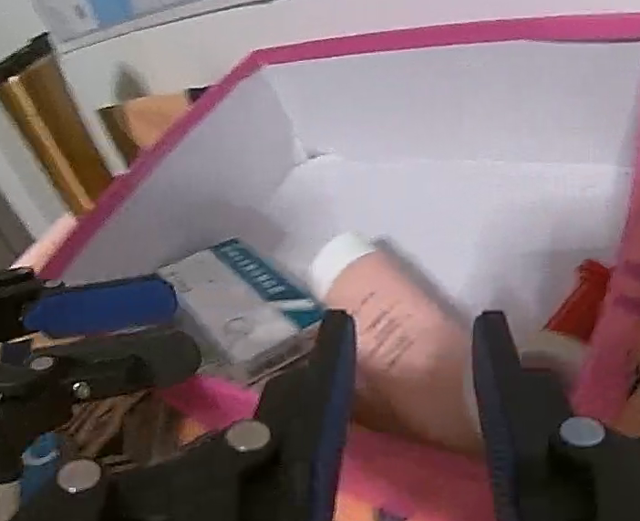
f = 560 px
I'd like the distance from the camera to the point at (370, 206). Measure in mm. 389mm
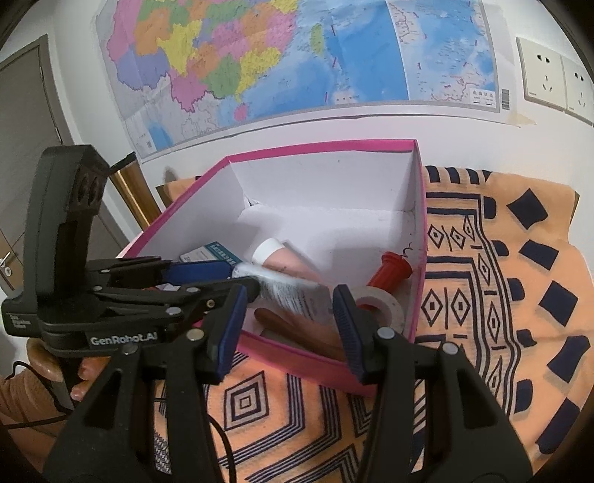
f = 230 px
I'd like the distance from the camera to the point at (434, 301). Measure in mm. 188mm
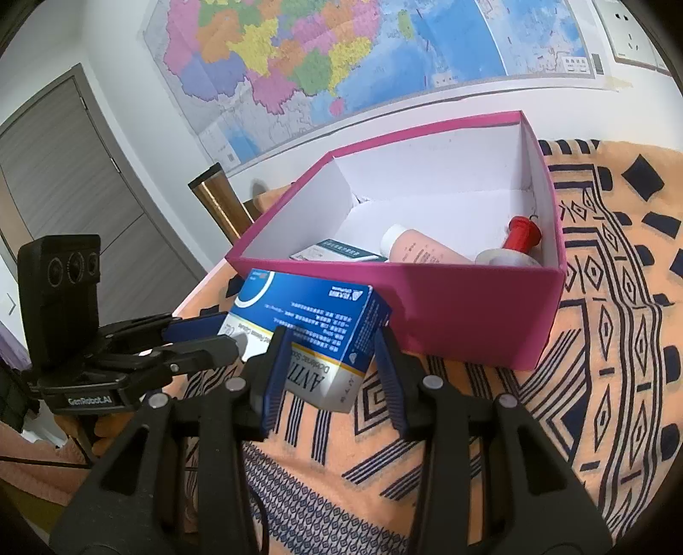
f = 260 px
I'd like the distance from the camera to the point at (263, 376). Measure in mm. 82mm
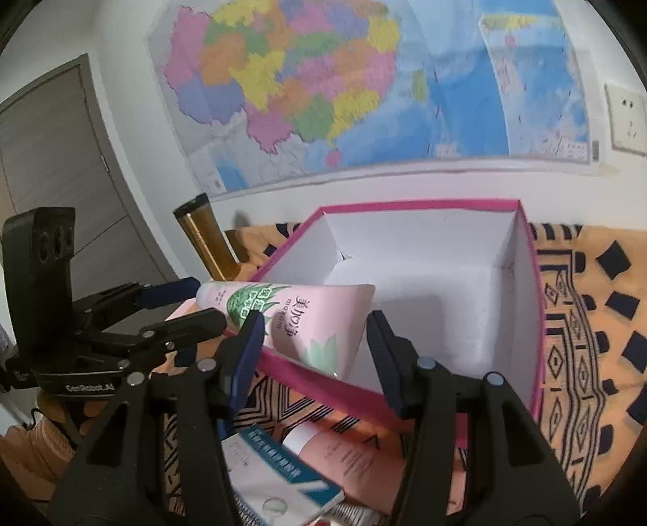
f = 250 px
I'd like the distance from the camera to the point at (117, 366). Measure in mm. 81mm
